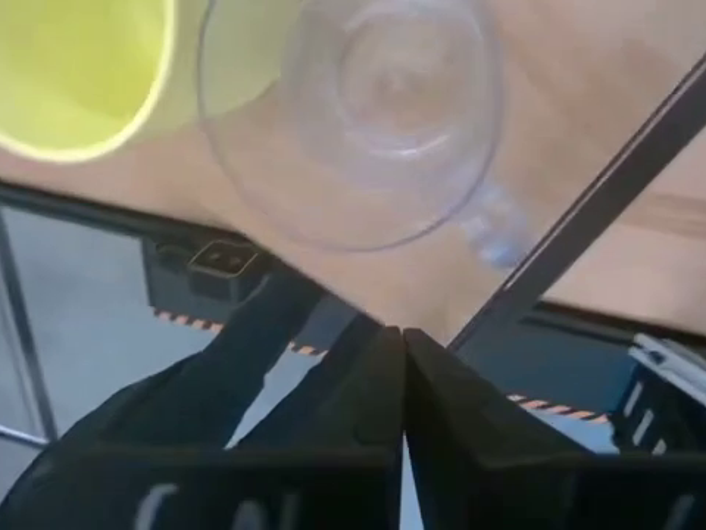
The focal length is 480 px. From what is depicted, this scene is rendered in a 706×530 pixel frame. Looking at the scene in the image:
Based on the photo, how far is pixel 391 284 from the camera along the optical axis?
225mm

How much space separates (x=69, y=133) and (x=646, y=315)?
1.224ft

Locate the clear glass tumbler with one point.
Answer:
(359,109)

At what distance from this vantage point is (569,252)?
6.48 inches

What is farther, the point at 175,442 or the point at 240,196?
the point at 175,442

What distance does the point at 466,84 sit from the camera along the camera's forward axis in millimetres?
179

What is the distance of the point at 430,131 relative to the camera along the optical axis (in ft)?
0.623

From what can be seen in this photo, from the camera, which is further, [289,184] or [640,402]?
[640,402]

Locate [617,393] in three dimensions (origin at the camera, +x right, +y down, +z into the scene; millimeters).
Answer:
(210, 102, 377)

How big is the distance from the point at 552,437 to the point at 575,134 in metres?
0.147

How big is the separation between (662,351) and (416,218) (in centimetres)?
25.0

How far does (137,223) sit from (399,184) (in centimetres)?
30.9

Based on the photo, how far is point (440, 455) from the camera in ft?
0.247

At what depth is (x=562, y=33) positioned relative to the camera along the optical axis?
0.164 metres

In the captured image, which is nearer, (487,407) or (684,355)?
(487,407)

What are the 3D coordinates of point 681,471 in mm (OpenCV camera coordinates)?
(24, 15, 35)

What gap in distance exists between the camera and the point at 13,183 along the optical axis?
1.477 feet

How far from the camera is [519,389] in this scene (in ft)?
1.336
